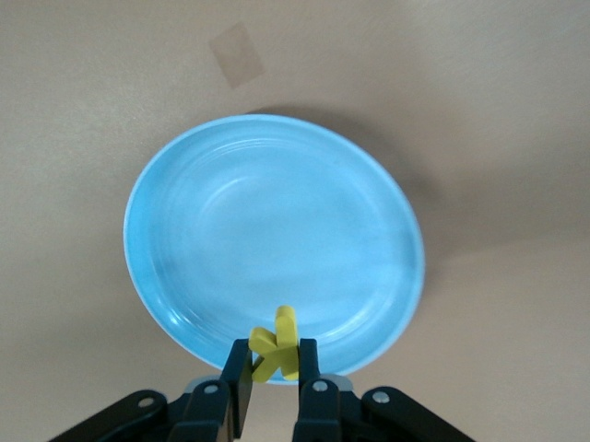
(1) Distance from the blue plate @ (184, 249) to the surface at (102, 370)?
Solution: Approx. 17.3 centimetres
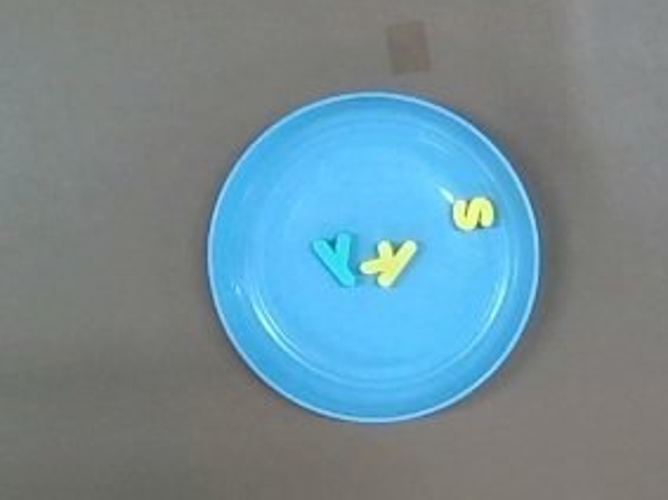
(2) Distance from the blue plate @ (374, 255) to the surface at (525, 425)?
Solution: Approx. 14.4 centimetres
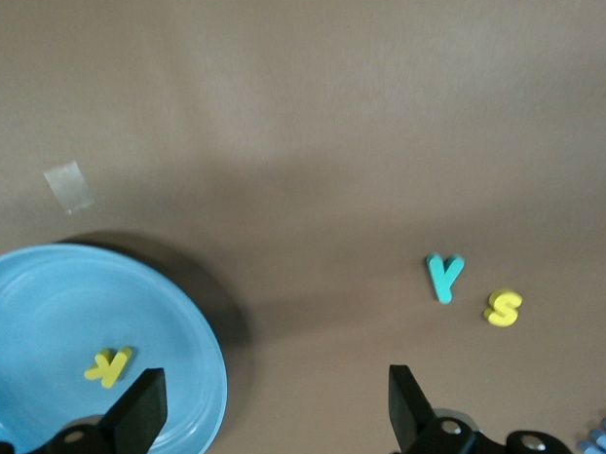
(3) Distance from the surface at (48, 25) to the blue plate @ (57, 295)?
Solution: Approx. 17.3 centimetres
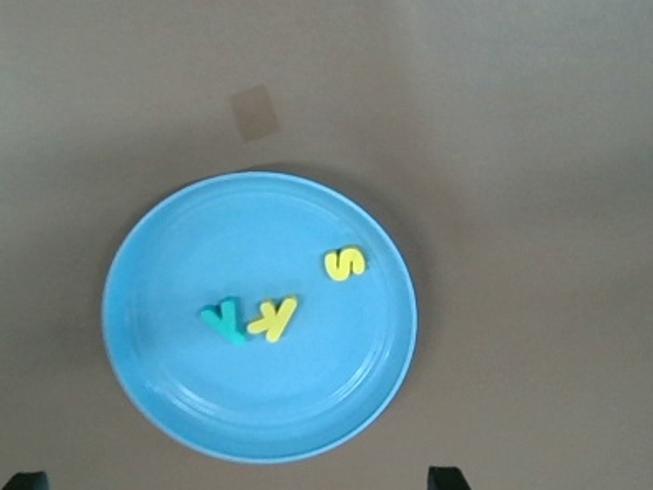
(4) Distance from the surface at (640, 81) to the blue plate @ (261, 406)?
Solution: Approx. 31.4 centimetres
